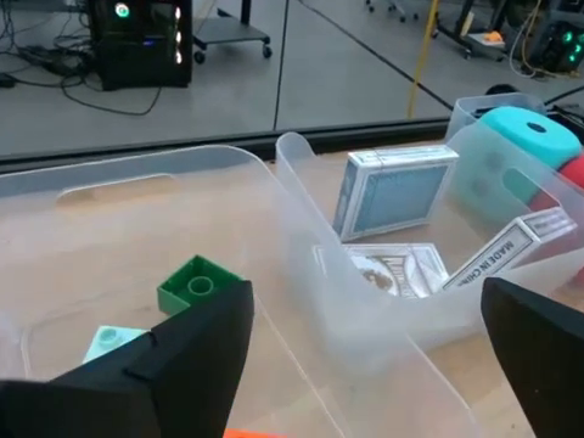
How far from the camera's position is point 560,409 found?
0.233 feet

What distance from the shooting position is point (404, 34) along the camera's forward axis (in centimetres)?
408.5

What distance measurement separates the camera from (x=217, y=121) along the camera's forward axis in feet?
7.042

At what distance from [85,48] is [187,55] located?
584 mm

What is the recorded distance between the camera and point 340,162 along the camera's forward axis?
0.387 m

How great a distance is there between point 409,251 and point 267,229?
0.345 feet

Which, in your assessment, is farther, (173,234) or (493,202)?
(493,202)

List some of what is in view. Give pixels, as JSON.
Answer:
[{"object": "green brick", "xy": [197, 288]}]

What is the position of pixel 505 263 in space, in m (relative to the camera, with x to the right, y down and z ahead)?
(0.117, 0.024, 0.206)

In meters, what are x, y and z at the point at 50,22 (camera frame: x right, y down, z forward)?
(-1.498, -1.226, 2.609)

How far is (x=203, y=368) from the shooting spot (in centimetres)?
7.7

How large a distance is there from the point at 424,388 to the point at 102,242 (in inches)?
8.57

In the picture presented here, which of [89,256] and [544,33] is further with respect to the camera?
[544,33]

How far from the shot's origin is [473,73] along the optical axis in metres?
3.547

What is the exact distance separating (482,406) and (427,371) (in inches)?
1.38

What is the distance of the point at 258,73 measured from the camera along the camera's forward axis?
2713 millimetres

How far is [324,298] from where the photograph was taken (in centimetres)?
22.1

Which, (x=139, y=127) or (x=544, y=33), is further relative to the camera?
(x=544, y=33)
